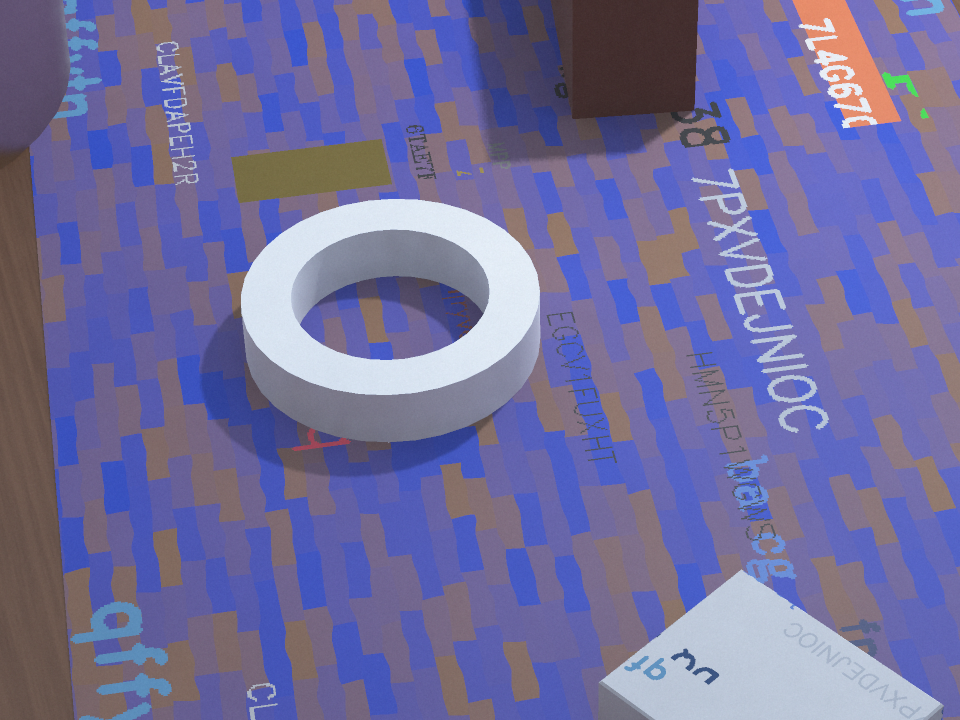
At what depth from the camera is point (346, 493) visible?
3.311 feet

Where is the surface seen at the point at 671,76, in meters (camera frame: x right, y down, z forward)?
(0.080, -0.119, 1.161)

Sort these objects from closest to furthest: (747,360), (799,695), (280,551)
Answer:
(799,695)
(280,551)
(747,360)

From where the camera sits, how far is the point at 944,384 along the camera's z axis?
104.5cm

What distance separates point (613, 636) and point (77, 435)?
223 millimetres

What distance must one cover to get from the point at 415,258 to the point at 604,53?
0.429ft

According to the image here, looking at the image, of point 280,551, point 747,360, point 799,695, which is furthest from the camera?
point 747,360

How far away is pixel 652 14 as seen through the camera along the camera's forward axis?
44.85 inches

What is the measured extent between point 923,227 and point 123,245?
323mm

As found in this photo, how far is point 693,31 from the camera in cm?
114.7

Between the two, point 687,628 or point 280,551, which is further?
point 280,551

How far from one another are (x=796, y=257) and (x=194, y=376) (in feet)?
0.80

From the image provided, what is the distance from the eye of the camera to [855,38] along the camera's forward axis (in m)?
1.21

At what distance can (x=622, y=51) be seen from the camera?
1150 millimetres

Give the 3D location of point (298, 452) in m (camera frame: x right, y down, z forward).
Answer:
(-0.067, 0.034, 1.026)

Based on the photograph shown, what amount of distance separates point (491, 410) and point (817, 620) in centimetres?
17.4

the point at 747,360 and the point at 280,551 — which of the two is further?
the point at 747,360

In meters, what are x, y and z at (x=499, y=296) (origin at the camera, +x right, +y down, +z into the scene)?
(0.007, -0.024, 1.052)

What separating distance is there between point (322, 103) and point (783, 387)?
0.849ft

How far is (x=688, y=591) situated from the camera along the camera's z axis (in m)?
0.97

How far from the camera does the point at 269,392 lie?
3.422 feet

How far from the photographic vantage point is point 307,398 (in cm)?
102.5
